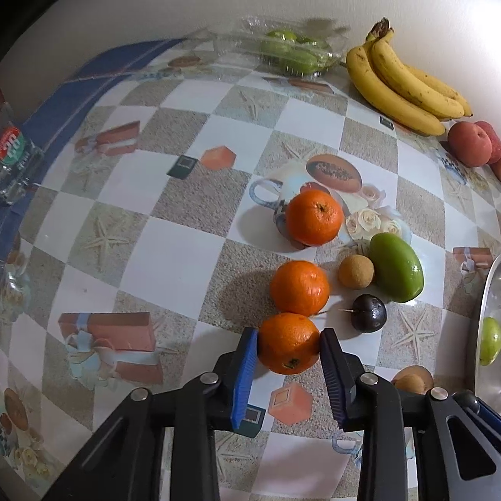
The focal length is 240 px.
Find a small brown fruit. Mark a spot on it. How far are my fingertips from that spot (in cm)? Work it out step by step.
Where the fingertips would meet: pixel (285, 333), depth ≈ 13.1 cm
Small brown fruit: pixel (356, 272), depth ≈ 15.3 cm
Ahead = object depth - fingertip depth = 15.3 - 13.1 = 2.2 cm
Right of the fingertips ≈ 4.7 cm
Down from the fingertips ≈ -3.4 cm
Straight-line distance = √(ahead² + right² + down²) = √(2.2² + 4.7² + (-3.4)²) = 6.2 cm
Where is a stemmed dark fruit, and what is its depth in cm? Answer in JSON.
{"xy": [369, 319], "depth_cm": 14.8}
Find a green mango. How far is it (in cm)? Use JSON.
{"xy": [396, 267], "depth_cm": 14.9}
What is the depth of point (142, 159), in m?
0.167
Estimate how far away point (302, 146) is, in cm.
19.7
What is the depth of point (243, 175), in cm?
17.9
